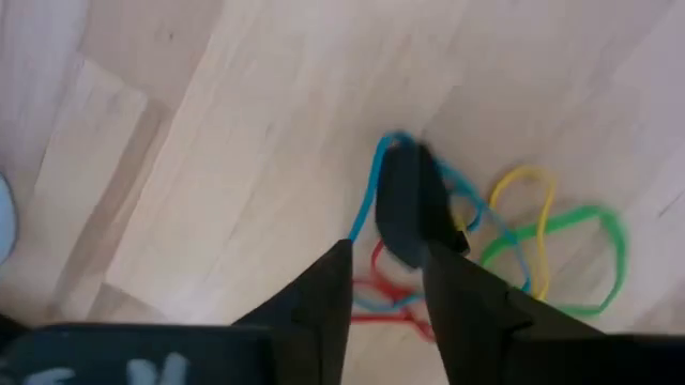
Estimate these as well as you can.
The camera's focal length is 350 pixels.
Q1. What's the distance to the surface at 539,182 from the camera position?
A. 530mm
B. 1002mm
C. 280mm
D. 148mm
A1. D

Q2. From this vantage point, how far off is the surface at 77,51?
A. 142mm
B. 65mm
A2. A

Q3. Estimate the distance between the camera and the surface at 402,126.
A. 438mm
B. 763mm
C. 251mm
D. 144mm
A3. D

Q4. Find the distance between the surface at 544,286 and the camera.
A. 164mm
B. 40mm
C. 20mm
D. 81mm
A4. A

